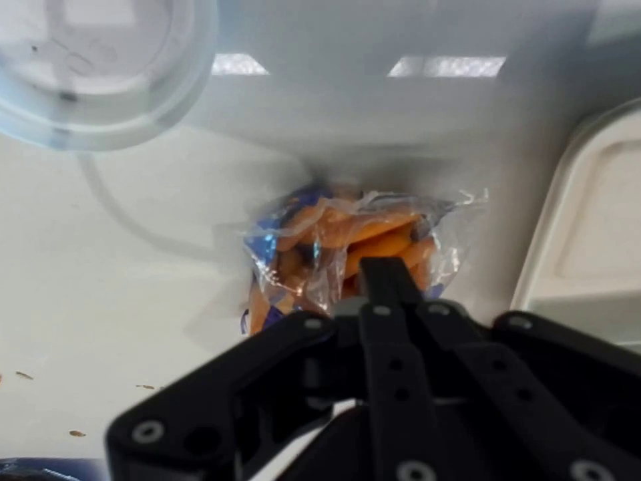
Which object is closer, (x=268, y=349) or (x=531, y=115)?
(x=268, y=349)

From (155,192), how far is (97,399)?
0.588 feet

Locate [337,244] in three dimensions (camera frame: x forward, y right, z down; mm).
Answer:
(186, 6, 2)

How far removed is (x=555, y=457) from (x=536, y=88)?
14.4cm

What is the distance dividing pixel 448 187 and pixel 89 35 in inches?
5.73

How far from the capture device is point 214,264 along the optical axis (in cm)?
22.9

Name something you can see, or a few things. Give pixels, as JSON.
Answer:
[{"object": "crinkled clear-and-blue plastic bag", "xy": [320, 260]}]

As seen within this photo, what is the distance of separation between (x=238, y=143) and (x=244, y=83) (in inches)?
0.96

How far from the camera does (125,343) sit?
26.7cm

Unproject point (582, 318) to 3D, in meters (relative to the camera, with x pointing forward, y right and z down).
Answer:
(0.260, 0.134, 0.040)

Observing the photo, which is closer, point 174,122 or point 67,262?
point 174,122

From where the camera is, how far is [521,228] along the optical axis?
0.229 metres

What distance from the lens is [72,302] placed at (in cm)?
24.0

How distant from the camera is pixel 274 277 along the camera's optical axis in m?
0.190

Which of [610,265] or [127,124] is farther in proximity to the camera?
[610,265]

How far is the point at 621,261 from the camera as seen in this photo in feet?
0.803

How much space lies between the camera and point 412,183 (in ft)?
0.675

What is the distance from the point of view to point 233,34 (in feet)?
0.515
